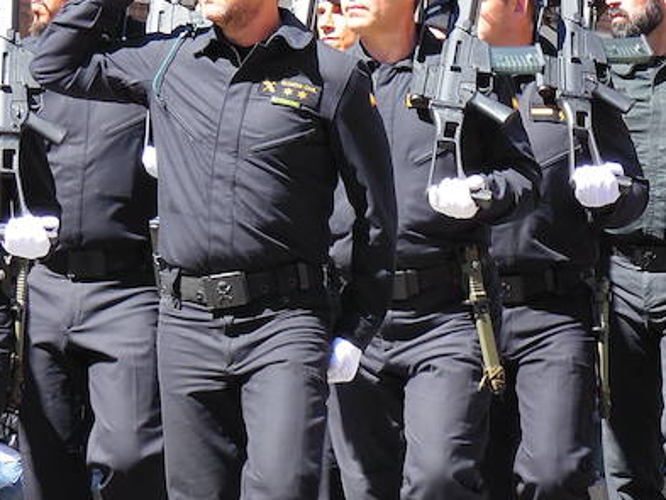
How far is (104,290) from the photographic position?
15460 millimetres

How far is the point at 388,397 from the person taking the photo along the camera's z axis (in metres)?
15.1

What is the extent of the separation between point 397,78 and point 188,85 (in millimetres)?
2105

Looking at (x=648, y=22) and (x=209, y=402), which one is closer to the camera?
(x=209, y=402)

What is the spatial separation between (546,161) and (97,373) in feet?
7.21

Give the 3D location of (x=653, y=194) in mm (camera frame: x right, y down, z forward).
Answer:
(997, -174, 17441)

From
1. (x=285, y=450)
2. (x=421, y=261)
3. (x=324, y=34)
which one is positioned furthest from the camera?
(x=324, y=34)

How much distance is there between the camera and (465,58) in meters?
15.6

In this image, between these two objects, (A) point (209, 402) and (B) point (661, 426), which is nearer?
(A) point (209, 402)

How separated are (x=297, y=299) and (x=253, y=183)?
300 mm

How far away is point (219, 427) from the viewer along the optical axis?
13289 millimetres

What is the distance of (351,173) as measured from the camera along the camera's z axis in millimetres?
13552

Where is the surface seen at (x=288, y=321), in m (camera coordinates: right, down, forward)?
(-0.10, 0.17, 13.18)

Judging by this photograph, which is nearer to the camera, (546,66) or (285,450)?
(285,450)

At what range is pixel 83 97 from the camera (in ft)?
49.6

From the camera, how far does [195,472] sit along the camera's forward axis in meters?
13.2

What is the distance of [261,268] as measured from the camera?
521 inches

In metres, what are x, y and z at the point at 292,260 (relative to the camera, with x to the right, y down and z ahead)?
(-0.10, 0.02, 13.28)

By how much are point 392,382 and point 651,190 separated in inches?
102

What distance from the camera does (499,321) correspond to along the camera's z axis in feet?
50.6

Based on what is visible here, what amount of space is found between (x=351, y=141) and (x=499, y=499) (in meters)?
3.32

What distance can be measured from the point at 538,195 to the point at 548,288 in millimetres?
731

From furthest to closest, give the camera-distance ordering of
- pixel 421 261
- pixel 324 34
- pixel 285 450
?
pixel 324 34 → pixel 421 261 → pixel 285 450
